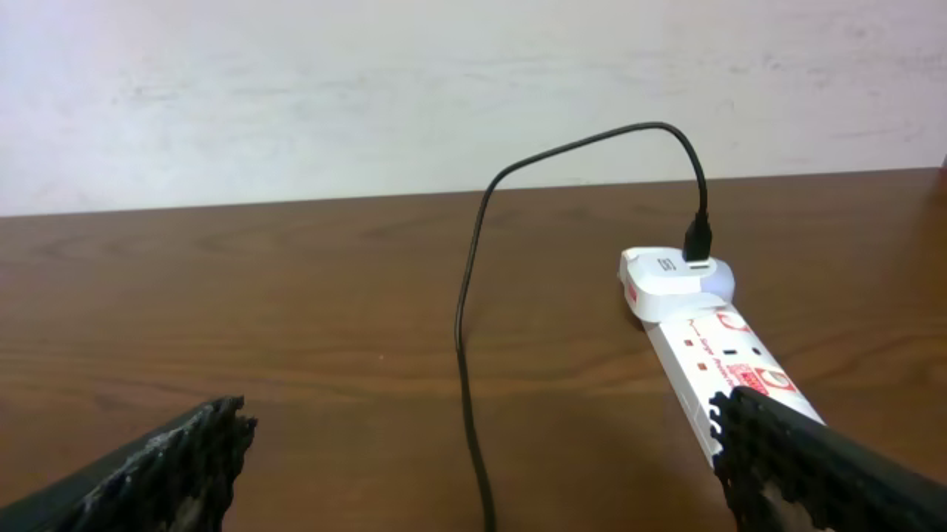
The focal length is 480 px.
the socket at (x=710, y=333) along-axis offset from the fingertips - 20 centimetres
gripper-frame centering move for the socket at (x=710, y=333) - 16 centimetres to the right; 10 centimetres down
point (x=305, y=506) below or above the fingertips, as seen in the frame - below
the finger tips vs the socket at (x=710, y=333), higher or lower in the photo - lower
